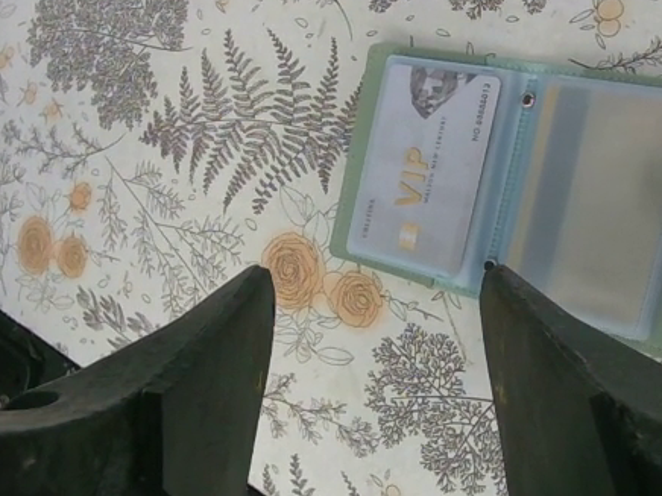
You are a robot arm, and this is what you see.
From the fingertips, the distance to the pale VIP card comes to 152 mm.
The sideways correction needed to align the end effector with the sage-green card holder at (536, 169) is 65 mm to the right.
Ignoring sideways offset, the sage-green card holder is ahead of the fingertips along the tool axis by 100 mm.
